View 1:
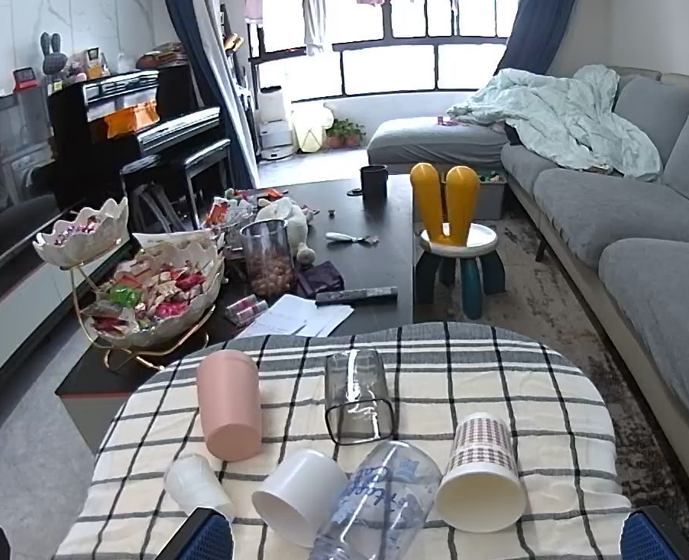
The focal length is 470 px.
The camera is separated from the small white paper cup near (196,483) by 0.4 metres.
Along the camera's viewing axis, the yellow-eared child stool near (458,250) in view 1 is 1.4 metres out.
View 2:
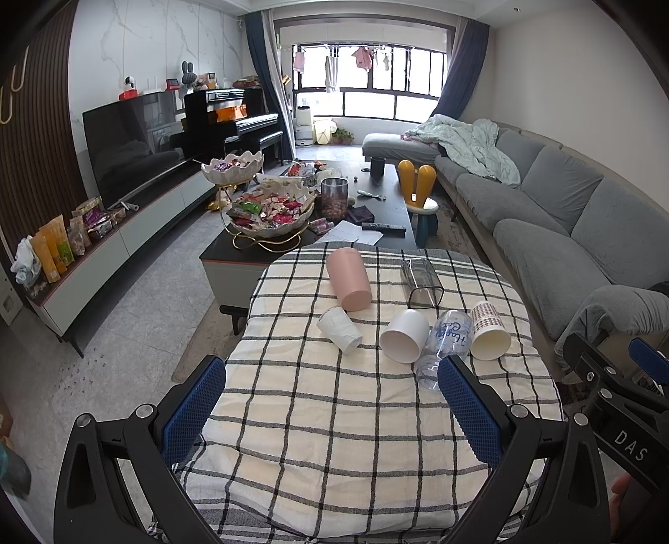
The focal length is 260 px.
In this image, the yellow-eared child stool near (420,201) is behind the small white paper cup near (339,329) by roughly 1.0 metres.
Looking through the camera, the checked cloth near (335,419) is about 0.3 metres away.
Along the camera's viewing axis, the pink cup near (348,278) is 0.4 metres out.
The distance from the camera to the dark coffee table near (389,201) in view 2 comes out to 1.1 metres.
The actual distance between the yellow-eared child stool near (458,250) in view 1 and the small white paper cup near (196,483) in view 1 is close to 1.2 metres.
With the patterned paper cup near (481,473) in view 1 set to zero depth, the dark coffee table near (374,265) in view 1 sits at 0.7 metres.
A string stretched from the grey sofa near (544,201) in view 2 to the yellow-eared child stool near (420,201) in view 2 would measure 0.9 metres.
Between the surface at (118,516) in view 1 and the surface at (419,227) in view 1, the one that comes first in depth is the surface at (118,516) in view 1.
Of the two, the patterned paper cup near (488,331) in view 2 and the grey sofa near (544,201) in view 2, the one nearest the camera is the patterned paper cup.
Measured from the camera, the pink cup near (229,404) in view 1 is 0.5 metres away.
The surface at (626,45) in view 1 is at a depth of 2.4 metres.
